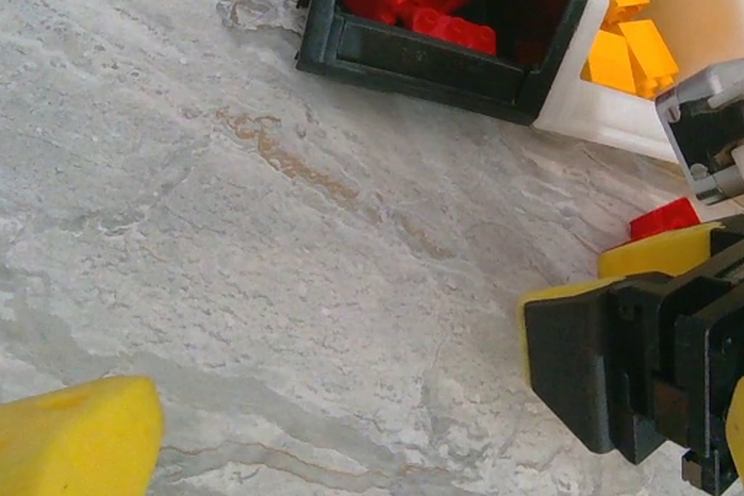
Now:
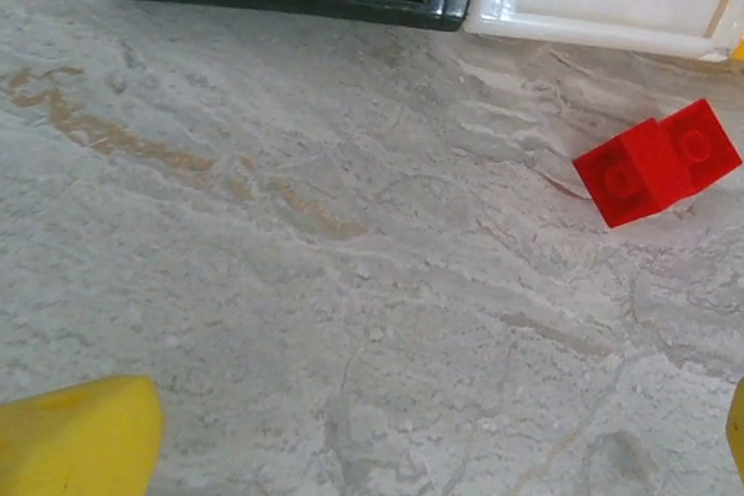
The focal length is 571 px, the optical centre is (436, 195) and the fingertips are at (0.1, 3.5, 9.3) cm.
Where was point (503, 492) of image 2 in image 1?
[540, 460]
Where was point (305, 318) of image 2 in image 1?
[412, 310]
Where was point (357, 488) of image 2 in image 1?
[441, 437]
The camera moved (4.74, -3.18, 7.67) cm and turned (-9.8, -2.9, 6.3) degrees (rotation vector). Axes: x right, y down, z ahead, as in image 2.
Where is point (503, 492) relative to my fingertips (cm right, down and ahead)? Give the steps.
In image 1: (540, 460)
Lens distortion: small
Without the rotation = (540, 460) rotated by (9.8, 2.9, -6.3) degrees = (585, 338)
Disparity in y = 338 - 492 = -154 px
Pixels from centre = 338 - 195 = 143 px
Depth = (focal length * move down - pixels from centre * move ahead) / disparity = (571 * (-3.18) - 143 * 7.67) / (-154) = (-1815.78 - 1096.81) / (-154) = -2912.59 / (-154) = 18.9 cm
Right of the camera = (x - centre x) * depth / focal length = (503 - 436) * 18.9 / 571 = 2.2 cm
Down from the camera = (y - centre y) * depth / focal length = (492 - 195) * 18.9 / 571 = 9.8 cm
Offset = (right, down, depth) - fingertips = (2.2, 9.8, 18.9) - (0.1, 3.5, 9.3) = (2.1, 6.3, 9.6) cm
If I closed now, would that point be between the fingertips? no
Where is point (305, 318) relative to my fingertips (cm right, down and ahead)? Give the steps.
In image 1: (412, 310)
Lens distortion: small
Without the rotation = (412, 310) rotated by (9.8, 2.9, -6.3) degrees = (448, 211)
Disparity in x = 448 - 305 = 143 px
Pixels from centre = 448 - 436 = 12 px
Depth = (focal length * move right - pixels from centre * move ahead) / disparity = (571 * 4.74 - 12 * 7.67) / 143 = (2706.54 - 92.04) / 143 = 2614.5 / 143 = 18.3 cm
Right of the camera = (x - centre x) * depth / focal length = (305 - 436) * 18.3 / 571 = -4.2 cm
Down from the camera = (y - centre y) * depth / focal length = (318 - 195) * 18.3 / 571 = 3.9 cm
Offset = (right, down, depth) - fingertips = (-4.2, 3.9, 18.3) - (0.1, 3.5, 9.3) = (-4.3, 0.4, 9.0) cm
If I closed now, would that point be between the fingertips? no
